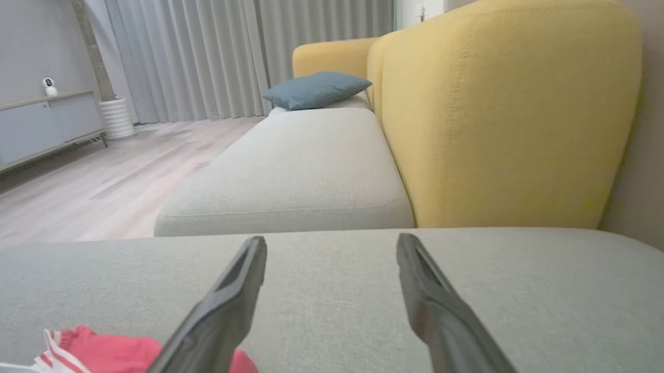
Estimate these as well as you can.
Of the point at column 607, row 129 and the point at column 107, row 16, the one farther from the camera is the point at column 107, row 16.
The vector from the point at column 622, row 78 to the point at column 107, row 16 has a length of 4.494 metres.
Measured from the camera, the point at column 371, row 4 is 3.447 metres away.
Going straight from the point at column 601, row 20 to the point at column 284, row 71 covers 3.538 metres.
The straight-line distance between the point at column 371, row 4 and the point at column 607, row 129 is 3.429 metres.
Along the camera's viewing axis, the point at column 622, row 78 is 0.473 metres out.
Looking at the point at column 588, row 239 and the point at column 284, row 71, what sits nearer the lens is the point at column 588, row 239.
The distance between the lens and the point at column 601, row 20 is 0.461 metres.
